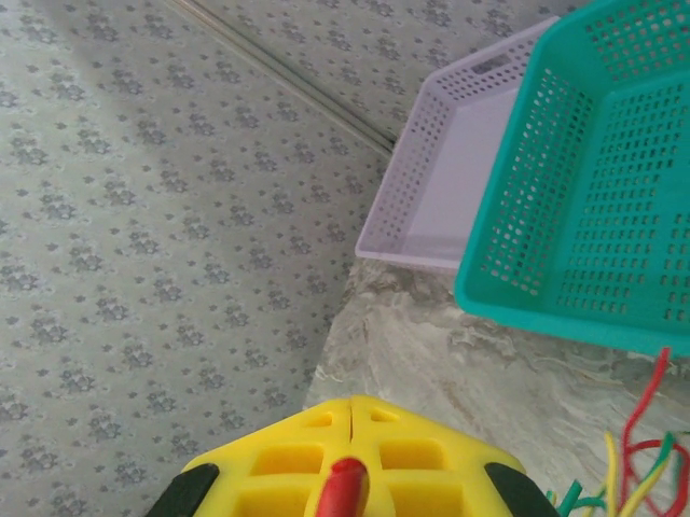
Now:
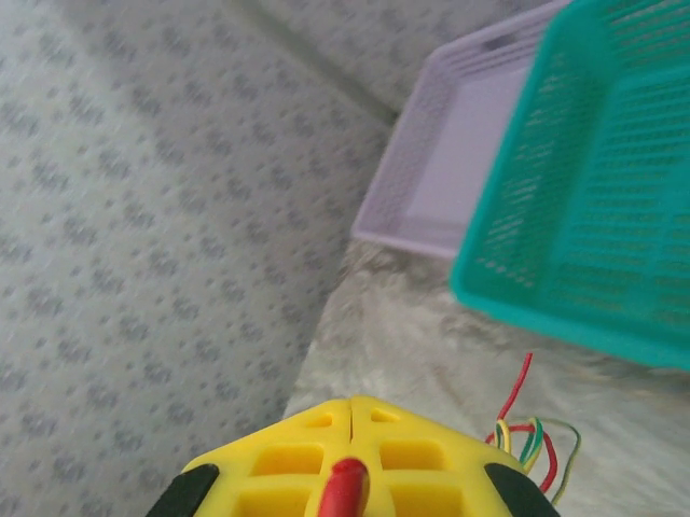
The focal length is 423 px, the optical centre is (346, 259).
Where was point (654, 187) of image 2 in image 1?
[651, 191]
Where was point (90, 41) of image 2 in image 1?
[98, 77]
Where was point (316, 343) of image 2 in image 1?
[322, 367]
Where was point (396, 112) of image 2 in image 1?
[394, 139]
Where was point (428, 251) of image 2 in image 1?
[431, 264]
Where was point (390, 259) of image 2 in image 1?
[394, 278]
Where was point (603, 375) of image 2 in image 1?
[615, 378]
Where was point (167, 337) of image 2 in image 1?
[171, 364]
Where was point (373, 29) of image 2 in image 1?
[368, 58]
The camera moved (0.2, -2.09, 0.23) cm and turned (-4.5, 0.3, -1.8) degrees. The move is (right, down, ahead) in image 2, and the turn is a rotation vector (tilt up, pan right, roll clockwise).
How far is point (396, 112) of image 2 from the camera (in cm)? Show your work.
Match in image 1: (394, 139)
Lens distortion: small
With the camera's turn undone = (394, 139) rotated by (4.5, -0.3, 1.8) degrees = (397, 104)
Parallax in y = 104 - 112 = -8 px, too small to triangulate
Depth by eye ≈ 90.8 cm
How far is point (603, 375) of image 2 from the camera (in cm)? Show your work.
Match in image 1: (615, 378)
Lens distortion: small
With the camera's turn undone = (615, 378) rotated by (4.5, -0.3, 1.8) degrees = (603, 351)
Parallax in y = 351 - 375 = -24 px
Pixels from centre = 351 - 259 = 92 px
Depth = (focal length · move down - pixels from centre · move ahead) / parallax = (423 · (-2.09) - 92 · 0.23) / (-24) = (-884.07 - 21.16) / (-24) = -905.23 / (-24) = 37.7 cm
